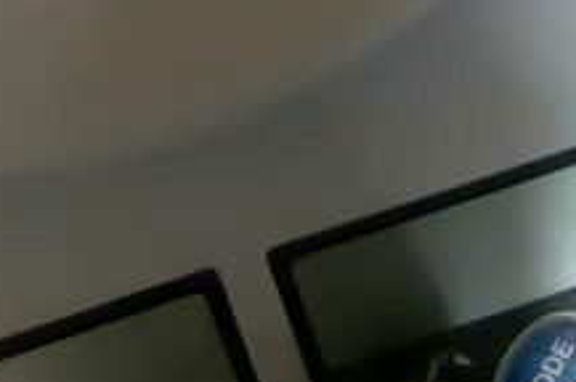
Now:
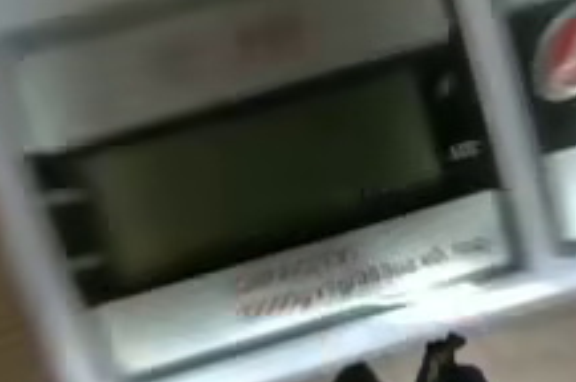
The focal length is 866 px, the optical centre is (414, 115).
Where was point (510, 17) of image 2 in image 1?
[332, 372]
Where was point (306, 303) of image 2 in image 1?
out of view
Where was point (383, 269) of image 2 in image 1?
out of view
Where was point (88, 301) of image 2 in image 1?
out of view
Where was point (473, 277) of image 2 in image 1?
out of view
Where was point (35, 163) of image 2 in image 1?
out of view
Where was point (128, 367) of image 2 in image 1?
out of view
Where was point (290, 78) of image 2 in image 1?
out of view
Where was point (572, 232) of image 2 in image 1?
out of view
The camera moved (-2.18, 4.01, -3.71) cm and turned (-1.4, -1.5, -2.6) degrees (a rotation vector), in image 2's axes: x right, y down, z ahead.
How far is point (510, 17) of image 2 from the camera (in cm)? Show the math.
Same point in image 1: (332, 372)
Lens distortion: small
Without the rotation = (332, 372) rotated by (1.4, 1.5, 2.6) degrees = (344, 345)
Shift in y = 345 - 17 = 328 px
Pixels from centre = 345 - 115 = 230 px
Depth = (focal length × move down - pixels from centre × move ahead) / shift = (866 × 4.01 - 230 × (-3.71)) / 328 = (3472.66 - (-853.3)) / 328 = 4325.96 / 328 = 13.2 cm
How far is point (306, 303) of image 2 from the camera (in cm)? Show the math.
Same point in image 1: out of view, so can't triangulate
Depth ≈ 13.3 cm
